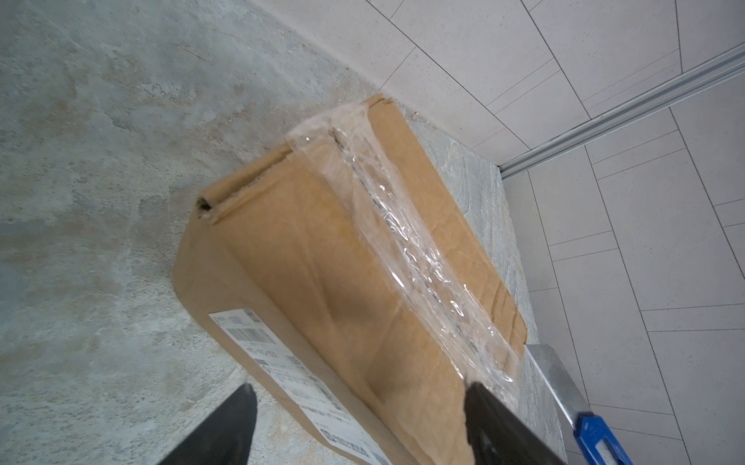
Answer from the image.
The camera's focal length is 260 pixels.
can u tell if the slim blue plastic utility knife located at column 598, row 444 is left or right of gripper Right, as far as I can tell.
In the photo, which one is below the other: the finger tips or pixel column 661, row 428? Pixel column 661, row 428 appears below the finger tips in the photo.
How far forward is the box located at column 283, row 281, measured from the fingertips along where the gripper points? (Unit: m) Something like 0.012 m.
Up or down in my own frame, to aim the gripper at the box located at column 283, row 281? In the gripper frame, the vertical direction toward the box located at column 283, row 281 is up.
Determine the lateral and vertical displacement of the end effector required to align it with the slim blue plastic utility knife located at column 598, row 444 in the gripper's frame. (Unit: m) Shift 0.156 m to the right and 0.093 m down.
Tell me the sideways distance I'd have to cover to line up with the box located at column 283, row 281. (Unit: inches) Close to 1.0 in to the left.
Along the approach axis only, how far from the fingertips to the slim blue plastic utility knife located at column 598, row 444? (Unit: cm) About 3.3 cm, forward only.
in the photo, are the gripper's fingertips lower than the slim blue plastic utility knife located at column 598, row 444 No.
